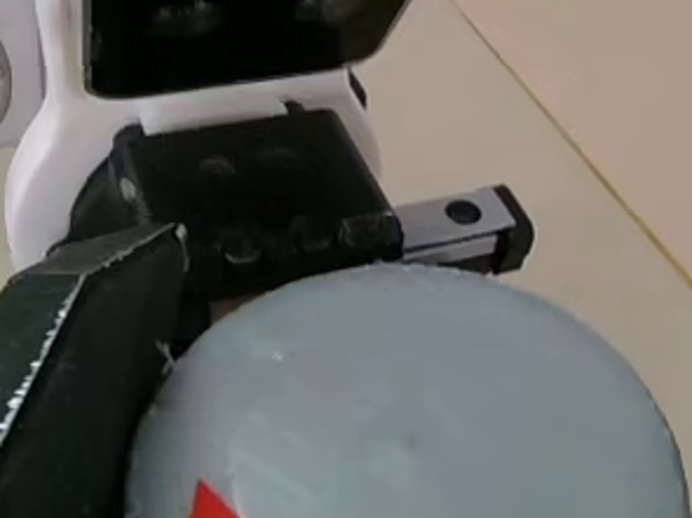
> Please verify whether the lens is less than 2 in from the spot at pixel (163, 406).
no
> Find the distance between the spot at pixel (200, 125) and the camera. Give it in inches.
5.7 in
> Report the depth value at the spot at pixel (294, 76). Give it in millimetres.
148 mm
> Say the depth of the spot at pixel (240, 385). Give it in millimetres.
87 mm
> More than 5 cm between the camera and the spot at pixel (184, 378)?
yes
